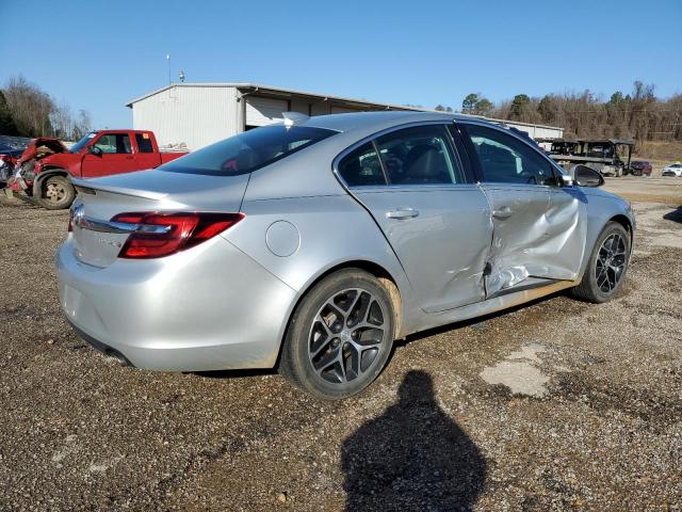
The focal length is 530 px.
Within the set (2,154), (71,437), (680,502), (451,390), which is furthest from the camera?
(2,154)

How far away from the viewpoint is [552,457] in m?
2.43

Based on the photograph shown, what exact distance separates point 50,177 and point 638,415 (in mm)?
12326

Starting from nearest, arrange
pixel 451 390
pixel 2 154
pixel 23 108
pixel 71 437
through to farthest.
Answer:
pixel 71 437, pixel 451 390, pixel 2 154, pixel 23 108

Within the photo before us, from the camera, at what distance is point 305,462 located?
2.38 m

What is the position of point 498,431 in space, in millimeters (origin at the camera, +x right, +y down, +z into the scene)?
(776, 866, 2623)

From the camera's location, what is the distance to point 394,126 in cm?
326

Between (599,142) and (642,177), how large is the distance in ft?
21.4

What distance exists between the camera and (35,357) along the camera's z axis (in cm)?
342

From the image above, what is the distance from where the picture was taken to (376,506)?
2.10m

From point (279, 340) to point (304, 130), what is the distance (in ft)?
4.43

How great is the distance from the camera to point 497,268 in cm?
363

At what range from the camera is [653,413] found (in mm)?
2826

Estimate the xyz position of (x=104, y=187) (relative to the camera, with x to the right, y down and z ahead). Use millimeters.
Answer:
(-1167, -340, 2625)

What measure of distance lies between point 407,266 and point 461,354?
90cm

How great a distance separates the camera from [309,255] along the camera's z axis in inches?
103

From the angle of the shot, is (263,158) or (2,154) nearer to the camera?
(263,158)

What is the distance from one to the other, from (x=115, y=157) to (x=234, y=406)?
10.8 m

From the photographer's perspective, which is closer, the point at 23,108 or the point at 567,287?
the point at 567,287

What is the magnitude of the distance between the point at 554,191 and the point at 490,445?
229cm

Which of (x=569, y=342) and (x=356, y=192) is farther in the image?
(x=569, y=342)

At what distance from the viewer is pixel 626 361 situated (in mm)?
3523

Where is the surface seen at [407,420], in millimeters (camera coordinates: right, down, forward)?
(342, 846, 2729)
